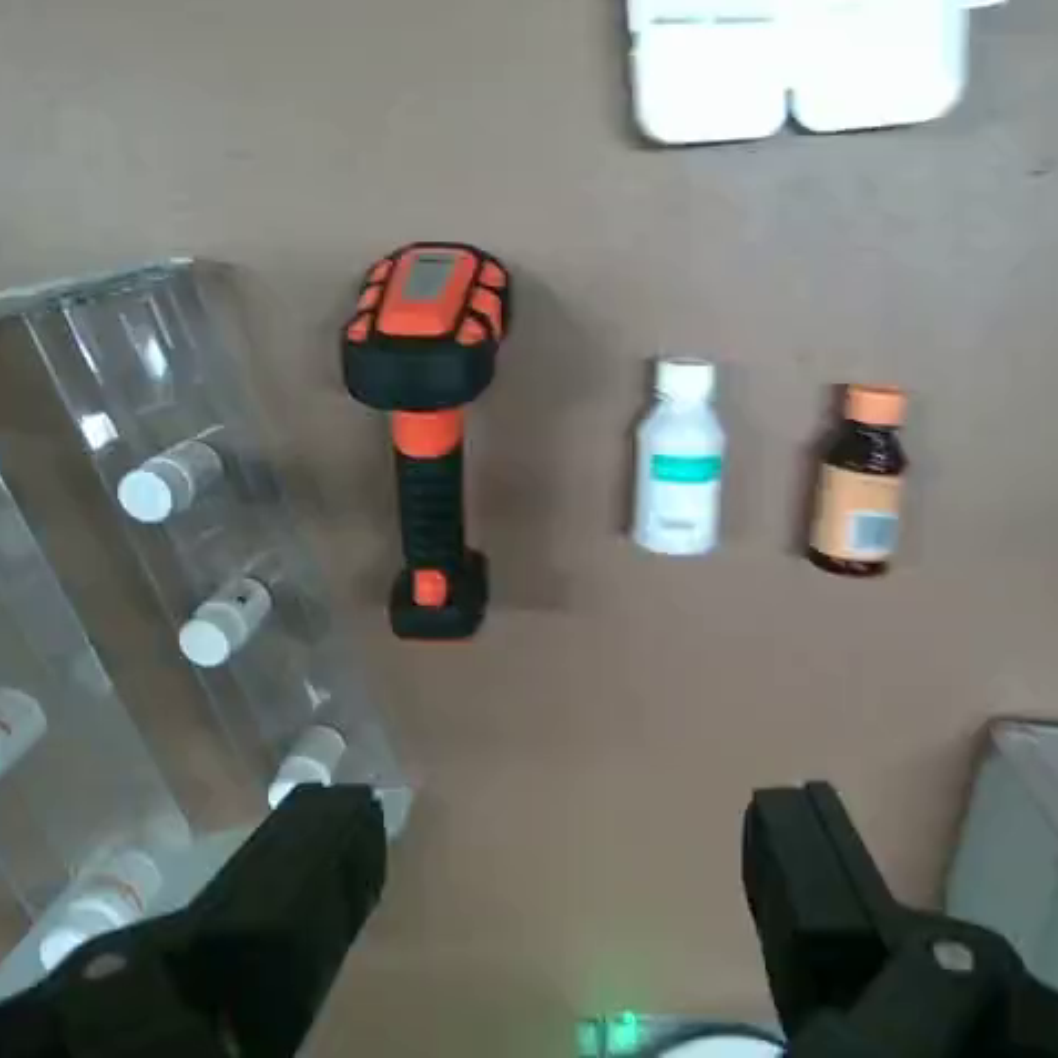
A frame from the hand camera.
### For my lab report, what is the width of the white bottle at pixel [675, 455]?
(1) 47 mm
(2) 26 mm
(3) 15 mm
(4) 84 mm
(1) 47 mm

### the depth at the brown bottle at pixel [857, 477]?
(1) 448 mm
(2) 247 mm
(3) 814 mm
(1) 448 mm

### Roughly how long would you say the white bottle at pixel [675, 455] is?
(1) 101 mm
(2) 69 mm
(1) 101 mm

